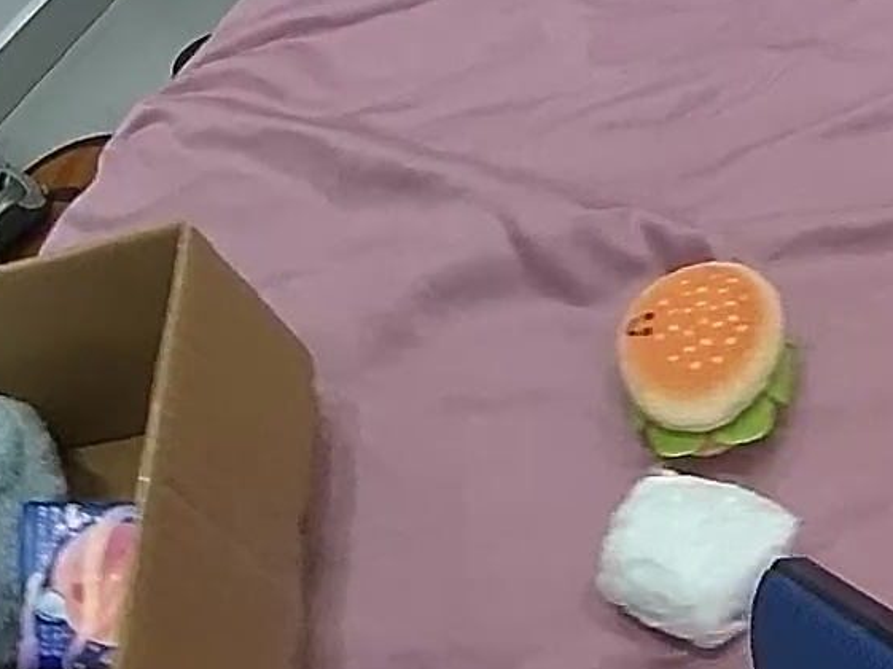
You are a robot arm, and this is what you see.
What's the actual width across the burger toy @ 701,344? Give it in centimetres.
4.8 centimetres wide.
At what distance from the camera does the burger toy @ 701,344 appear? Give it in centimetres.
32.1 centimetres from the camera.
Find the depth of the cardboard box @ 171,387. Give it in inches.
Roughly 11.9 inches.
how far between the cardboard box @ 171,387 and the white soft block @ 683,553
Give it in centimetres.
About 13.7 centimetres apart.
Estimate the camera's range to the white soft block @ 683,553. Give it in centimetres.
Looks like 28.7 centimetres.
